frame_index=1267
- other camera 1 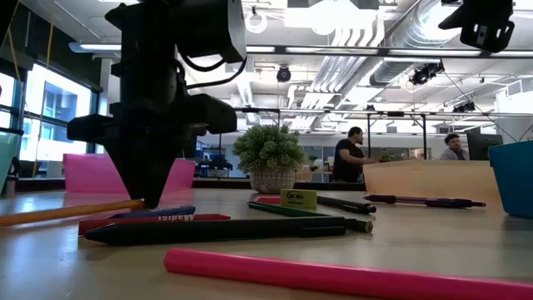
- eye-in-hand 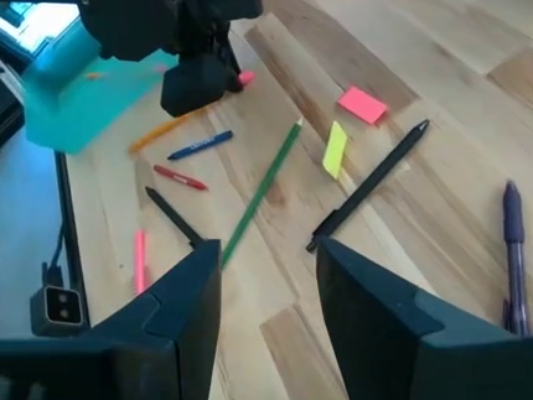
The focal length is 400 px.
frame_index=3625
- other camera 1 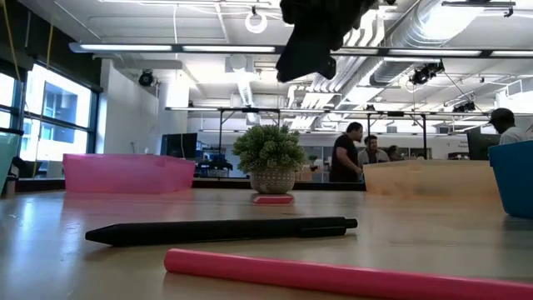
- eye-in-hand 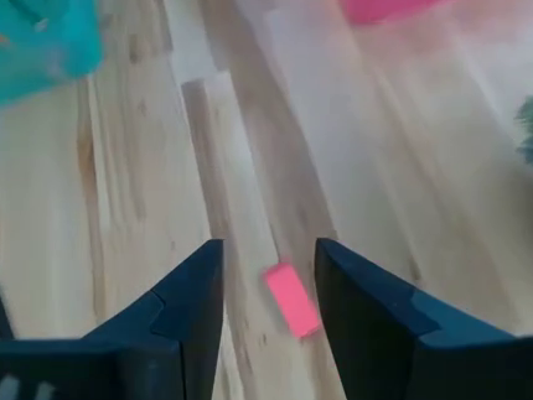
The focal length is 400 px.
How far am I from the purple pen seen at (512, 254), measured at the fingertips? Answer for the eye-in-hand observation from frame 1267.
228 millimetres
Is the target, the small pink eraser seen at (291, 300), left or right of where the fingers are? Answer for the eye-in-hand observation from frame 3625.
right
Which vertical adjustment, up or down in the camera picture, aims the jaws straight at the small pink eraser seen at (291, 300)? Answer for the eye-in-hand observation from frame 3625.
down
